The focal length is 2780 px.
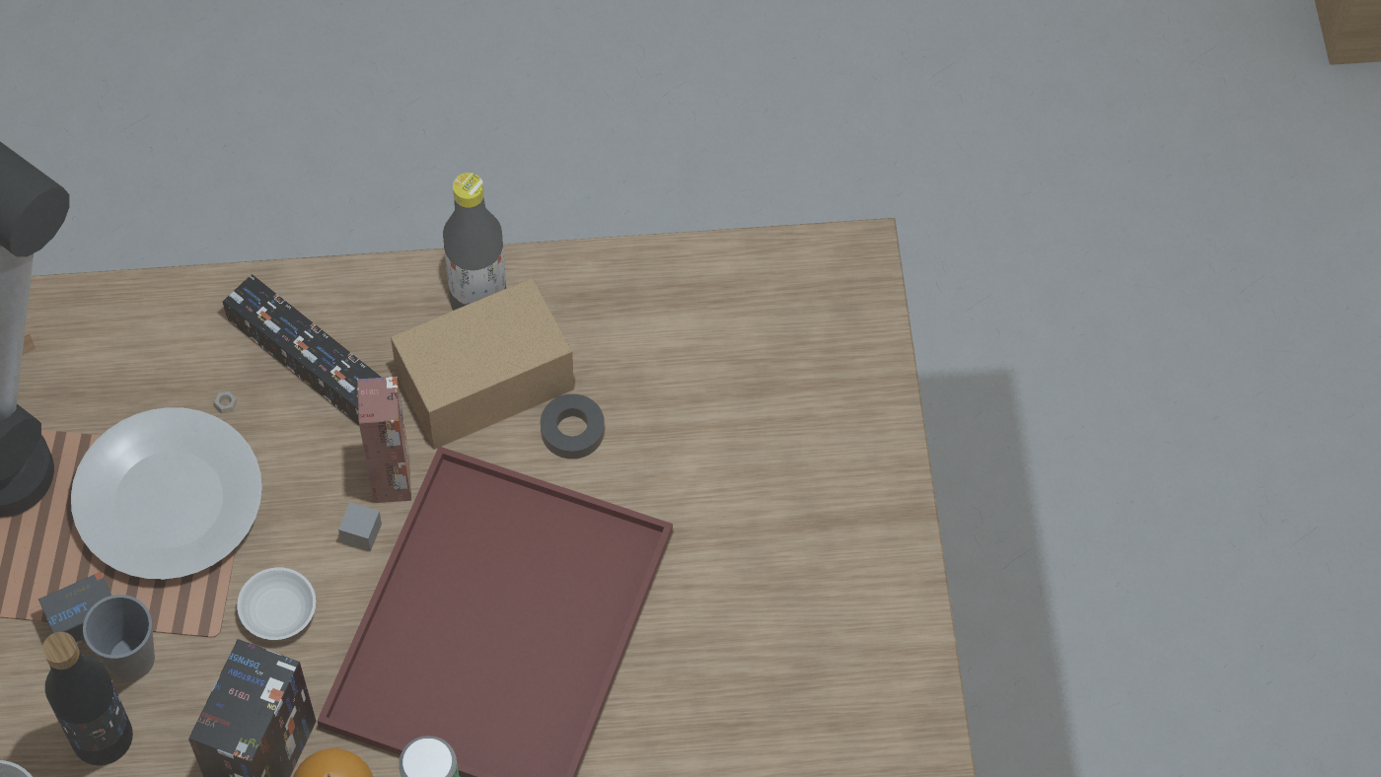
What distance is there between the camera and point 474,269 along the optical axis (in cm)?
282.5

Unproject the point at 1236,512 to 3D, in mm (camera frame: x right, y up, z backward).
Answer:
(747, -169, -3809)

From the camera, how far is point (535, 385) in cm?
284.4

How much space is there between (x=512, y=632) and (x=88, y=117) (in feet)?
5.26

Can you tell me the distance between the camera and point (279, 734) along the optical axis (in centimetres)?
260.0

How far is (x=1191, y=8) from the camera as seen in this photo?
4192 mm

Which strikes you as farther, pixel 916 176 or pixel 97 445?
pixel 916 176

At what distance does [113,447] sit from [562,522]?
46.4 centimetres

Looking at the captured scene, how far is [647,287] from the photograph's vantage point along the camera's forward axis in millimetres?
2954

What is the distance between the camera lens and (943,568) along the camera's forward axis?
9.226 feet

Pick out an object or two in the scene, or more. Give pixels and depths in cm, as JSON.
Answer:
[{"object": "tray", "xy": [497, 621], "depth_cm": 277.2}, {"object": "cube", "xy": [360, 527], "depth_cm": 278.4}]

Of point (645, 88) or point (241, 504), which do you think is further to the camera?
point (645, 88)

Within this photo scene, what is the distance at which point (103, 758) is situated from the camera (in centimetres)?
268.2

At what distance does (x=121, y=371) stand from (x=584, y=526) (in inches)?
20.24

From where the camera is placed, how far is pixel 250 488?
9.233ft

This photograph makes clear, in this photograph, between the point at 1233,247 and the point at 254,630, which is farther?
the point at 1233,247

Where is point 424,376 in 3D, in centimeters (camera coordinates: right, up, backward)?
(-26.8, 1.2, -280.3)

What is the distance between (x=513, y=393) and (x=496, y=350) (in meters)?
0.05
